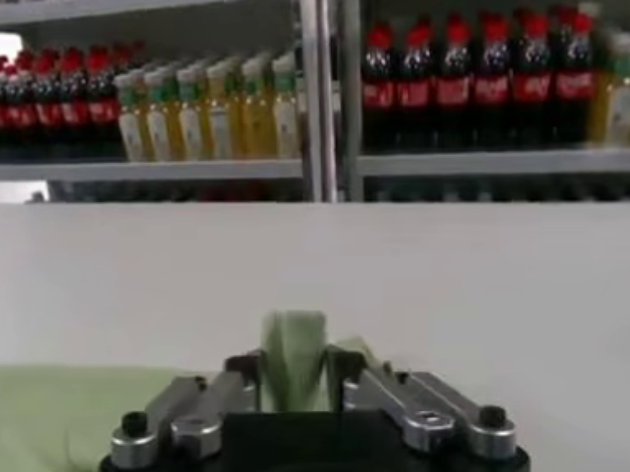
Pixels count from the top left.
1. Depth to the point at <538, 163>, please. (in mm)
1042 millimetres
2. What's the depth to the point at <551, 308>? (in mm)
429 millimetres
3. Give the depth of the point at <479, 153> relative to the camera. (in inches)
41.4 inches
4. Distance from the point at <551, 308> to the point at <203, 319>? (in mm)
274 millimetres
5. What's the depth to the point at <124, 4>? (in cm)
109.5 centimetres
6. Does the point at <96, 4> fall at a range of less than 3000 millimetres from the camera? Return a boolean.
True
